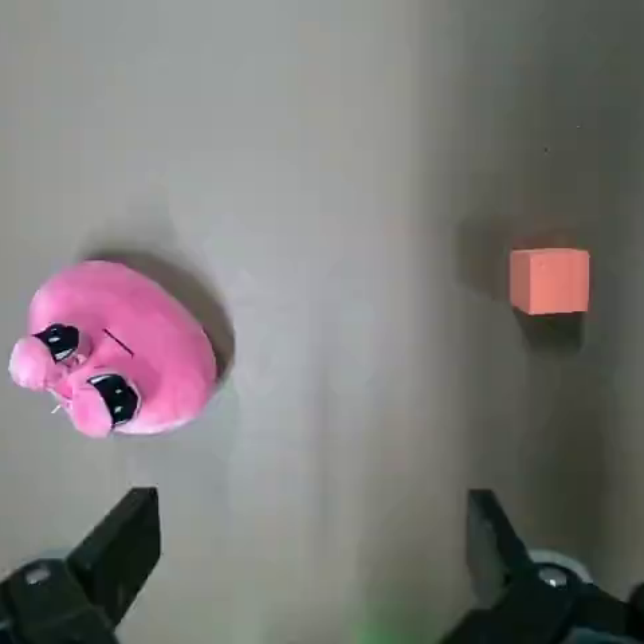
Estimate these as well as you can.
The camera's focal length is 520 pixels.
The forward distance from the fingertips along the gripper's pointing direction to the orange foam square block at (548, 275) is 37.6 cm.
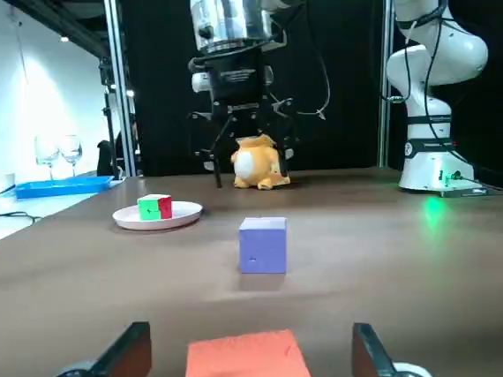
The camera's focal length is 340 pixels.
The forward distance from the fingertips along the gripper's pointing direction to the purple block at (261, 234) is 27.6 cm.
